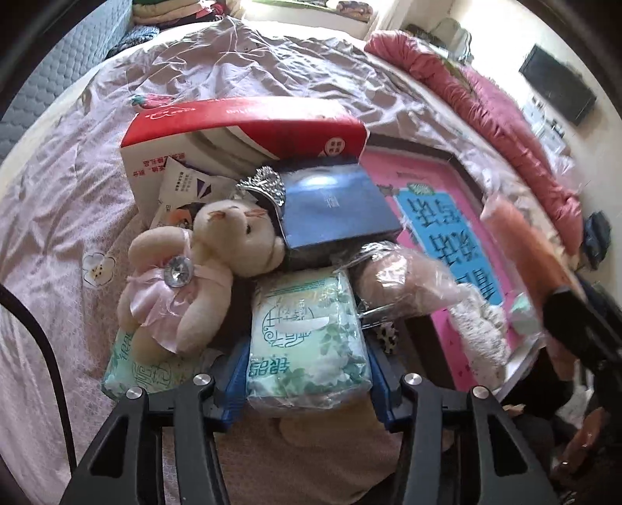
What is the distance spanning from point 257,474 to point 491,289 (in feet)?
0.95

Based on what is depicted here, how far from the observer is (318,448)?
0.12m

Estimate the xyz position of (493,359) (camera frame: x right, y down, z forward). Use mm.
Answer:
(139, 66, 131)

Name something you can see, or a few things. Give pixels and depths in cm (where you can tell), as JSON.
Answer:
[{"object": "pink dress", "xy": [161, 303], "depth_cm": 9.4}, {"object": "dark blue box", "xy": [334, 205], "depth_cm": 13.5}, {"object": "green tissue pack", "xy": [306, 338], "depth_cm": 9.7}, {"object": "wrinkled lilac bedsheet", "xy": [271, 65]}, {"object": "rolled pink quilt", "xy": [505, 116]}]

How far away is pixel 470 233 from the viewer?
252 mm

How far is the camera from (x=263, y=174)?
4.77 inches

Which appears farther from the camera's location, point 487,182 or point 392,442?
point 487,182

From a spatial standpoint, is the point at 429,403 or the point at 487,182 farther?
the point at 487,182

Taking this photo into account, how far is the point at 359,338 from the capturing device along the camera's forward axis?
98 mm

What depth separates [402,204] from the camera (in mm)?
233

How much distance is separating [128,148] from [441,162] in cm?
38.7

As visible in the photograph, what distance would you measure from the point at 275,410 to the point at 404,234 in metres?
0.19

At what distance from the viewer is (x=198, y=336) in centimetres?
9.7

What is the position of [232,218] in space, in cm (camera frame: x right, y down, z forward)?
(-3.4, -2.4, 10.0)

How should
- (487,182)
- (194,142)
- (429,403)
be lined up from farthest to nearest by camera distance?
(487,182) > (194,142) > (429,403)

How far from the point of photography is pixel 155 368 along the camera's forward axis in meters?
0.10

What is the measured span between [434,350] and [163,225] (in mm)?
195

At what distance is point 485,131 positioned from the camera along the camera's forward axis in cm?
54.3
